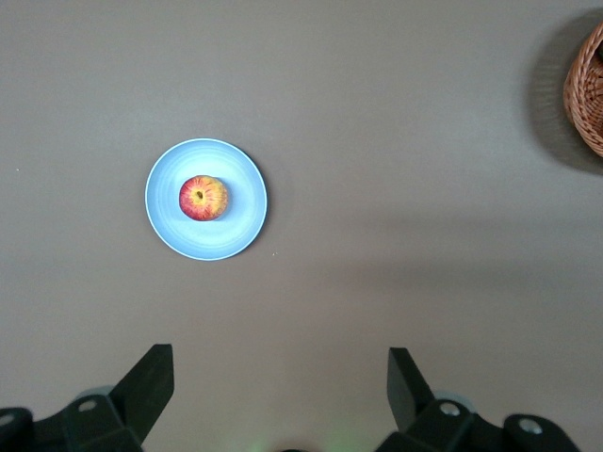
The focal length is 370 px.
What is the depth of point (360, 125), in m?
0.597
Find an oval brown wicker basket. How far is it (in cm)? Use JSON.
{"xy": [582, 89], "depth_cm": 52.7}
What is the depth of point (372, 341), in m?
0.658
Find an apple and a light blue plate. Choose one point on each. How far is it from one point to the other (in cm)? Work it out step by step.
Apple: at (203, 193), depth: about 55.4 cm
Light blue plate: at (217, 239), depth: about 62.0 cm
Offset across the image: about 7.2 cm
Depth offset = 62.0 - 55.4 = 6.6 cm
Total distance = sqrt(offset across the image^2 + depth offset^2) = sqrt(7.2^2 + 6.6^2) = 9.8 cm
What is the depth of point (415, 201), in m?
0.616
